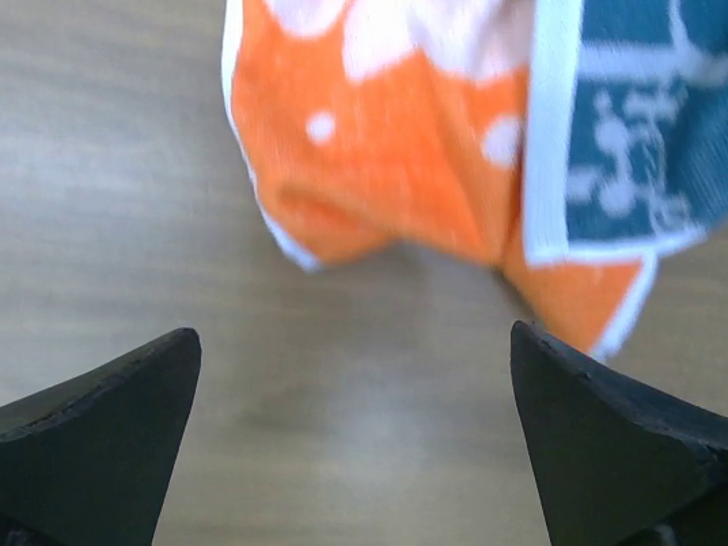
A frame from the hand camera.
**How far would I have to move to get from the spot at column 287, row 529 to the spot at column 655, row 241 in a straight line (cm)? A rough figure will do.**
19 centimetres

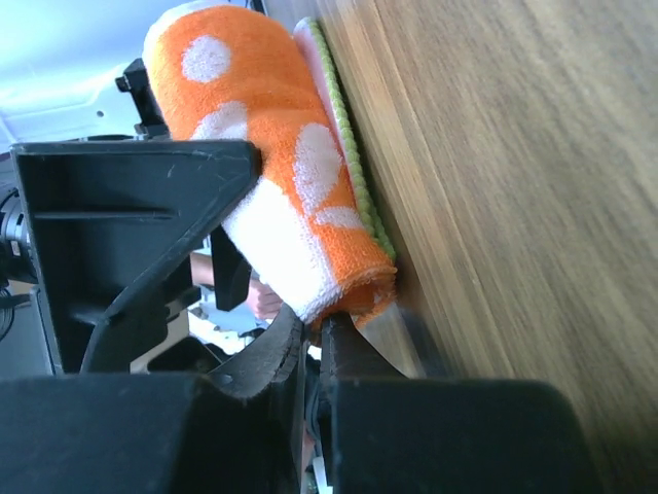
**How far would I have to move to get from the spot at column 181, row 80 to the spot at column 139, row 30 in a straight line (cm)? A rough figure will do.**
68 centimetres

